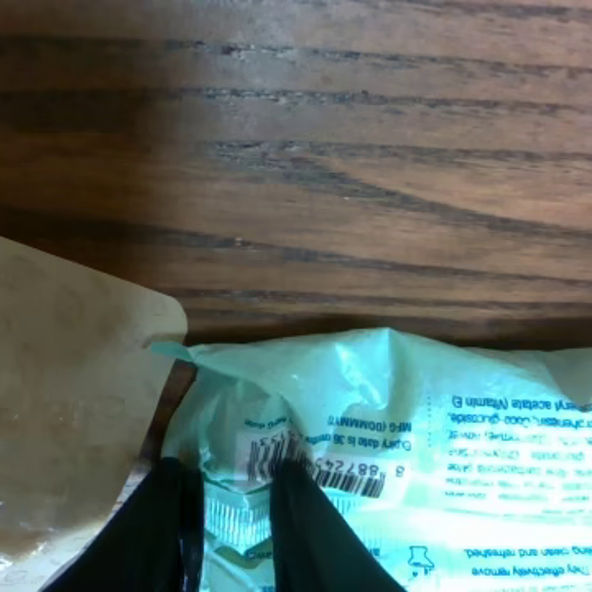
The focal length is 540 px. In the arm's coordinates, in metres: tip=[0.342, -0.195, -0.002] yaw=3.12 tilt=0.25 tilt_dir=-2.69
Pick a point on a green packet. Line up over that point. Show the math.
Green packet: at (502, 461)
Where the gripper would land: (225, 485)
Offset right in the picture ≈ 0.046 m
Offset up in the picture ≈ 0.007 m
Picture right, in the arm's axes = (cos(yaw), sin(yaw)) = (cos(3.12), sin(3.12)) = (-1.000, 0.022)
Picture up, in the arm's axes = (-sin(yaw), cos(yaw)) = (-0.022, -1.000)
Move = offset right × picture right + offset up × picture up = 0.046 × (-1.000, 0.022) + 0.007 × (-0.022, -1.000) = (-0.046, -0.006) m
New position = tip + move = (0.342, -0.195) + (-0.046, -0.006) = (0.296, -0.201) m
Length of the move = √((-0.046)² + (-0.006)²) = 0.046 m
Lined up before the move (within 0.02 m)? 0.046 ≥ 0.02, so no
